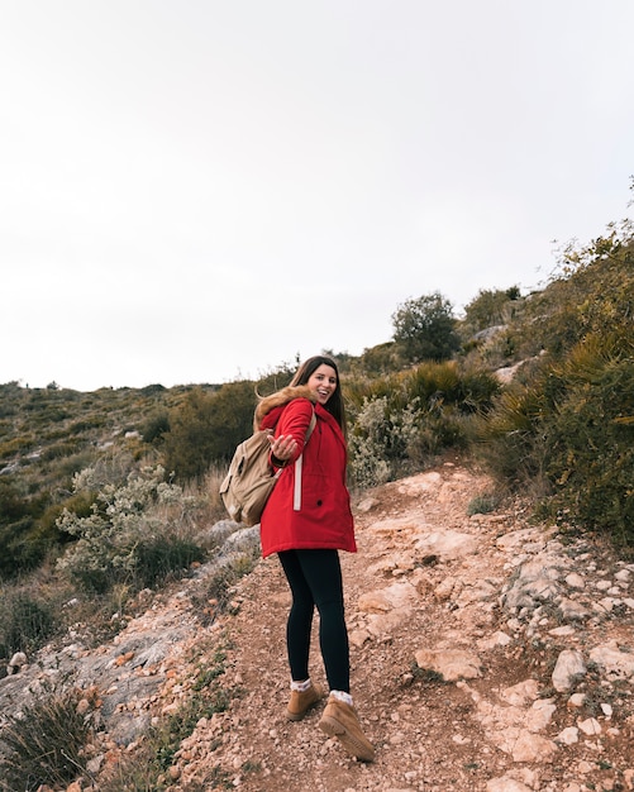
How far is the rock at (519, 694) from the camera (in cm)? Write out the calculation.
Endpoints: (501, 700), (538, 684)
Physical size ≈ 19.7 cm
Size in the image = sqrt((538 - 501)^2 + (700 - 684)^2) = 40 px
Focal length ≈ 510 px
Depth = focal length * physical size / size in the image = 510 * 19.7 / 40 = 251.2 cm
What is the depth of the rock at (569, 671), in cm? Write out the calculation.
Endpoints: (568, 649), (568, 693)
Physical size ≈ 21.2 cm
Size in the image = 693 - 649 = 44 px
Depth = focal length * physical size / size in the image = 510 * 21.2 / 44 = 245.7 cm
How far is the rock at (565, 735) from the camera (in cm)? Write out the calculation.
Endpoints: (556, 737), (579, 737)
Physical size ≈ 9.9 cm
Size in the image = 579 - 556 = 23 px
Depth = focal length * physical size / size in the image = 510 * 9.9 / 23 = 219.5 cm
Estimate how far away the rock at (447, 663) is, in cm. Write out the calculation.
Endpoints: (416, 664), (481, 664)
Physical size ≈ 36.6 cm
Size in the image = 481 - 416 = 65 px
Depth = focal length * physical size / size in the image = 510 * 36.6 / 65 = 287.2 cm
